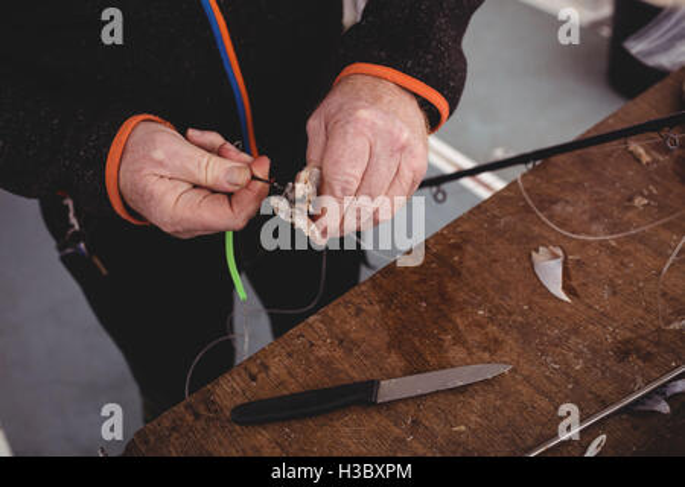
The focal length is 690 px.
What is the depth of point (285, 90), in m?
0.623
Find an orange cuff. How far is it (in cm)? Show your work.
Location: (402, 82)
Endpoints: (350, 64), (448, 107)
Size in pixels = √((448 − 350)² + (107 − 64)²) = 107 px
Physical size ≈ 8.3 cm
Distance = focal length × physical size / size in pixels = 690 × 8.3 / 107 = 53.5 cm
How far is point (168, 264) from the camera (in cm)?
64.8
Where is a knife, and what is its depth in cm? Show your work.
Location: (363, 394)
Endpoints: (232, 416), (509, 367)
Size in pixels = √((509 − 232)² + (416 − 367)²) = 281 px
Physical size ≈ 20.5 cm
Distance = focal length × physical size / size in pixels = 690 × 20.5 / 281 = 50.3 cm
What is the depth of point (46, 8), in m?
0.510
